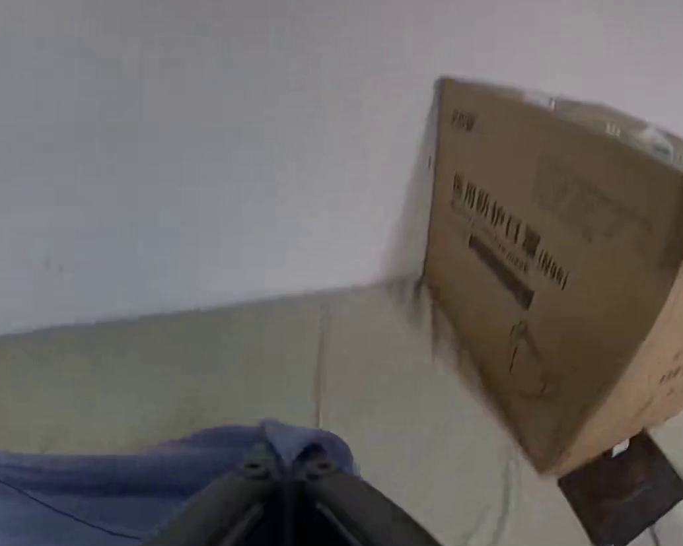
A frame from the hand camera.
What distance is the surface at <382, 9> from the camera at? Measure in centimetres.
63.2cm

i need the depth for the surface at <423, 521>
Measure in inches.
18.1in

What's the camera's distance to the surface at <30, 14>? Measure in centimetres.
43.2cm

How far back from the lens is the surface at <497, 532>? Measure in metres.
0.441m

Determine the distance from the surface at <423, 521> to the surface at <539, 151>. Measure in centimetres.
56.2cm

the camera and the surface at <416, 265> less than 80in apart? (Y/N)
Y

